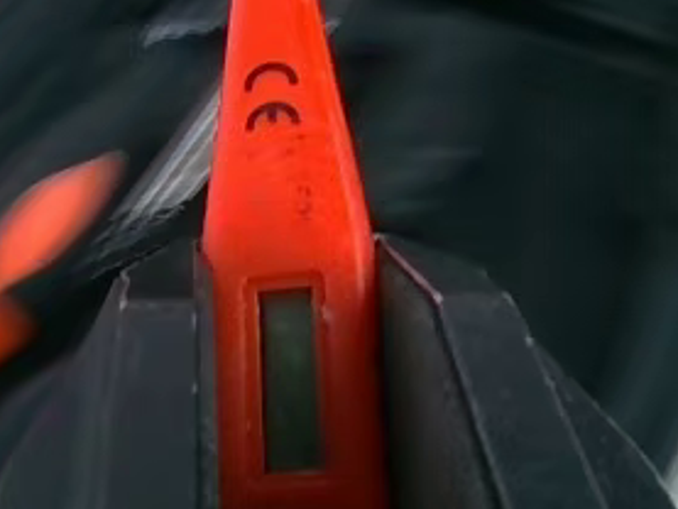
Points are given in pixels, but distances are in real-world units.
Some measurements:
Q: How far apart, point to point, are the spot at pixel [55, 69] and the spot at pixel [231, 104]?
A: 0.11 m
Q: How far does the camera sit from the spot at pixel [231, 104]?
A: 0.10 m
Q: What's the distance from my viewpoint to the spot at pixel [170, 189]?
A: 0.18 m
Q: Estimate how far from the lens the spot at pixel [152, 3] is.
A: 0.21 m
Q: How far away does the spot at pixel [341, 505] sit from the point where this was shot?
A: 0.08 m
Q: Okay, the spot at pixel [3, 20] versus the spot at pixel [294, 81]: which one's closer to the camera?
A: the spot at pixel [294, 81]
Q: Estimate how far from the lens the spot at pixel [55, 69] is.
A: 0.19 m
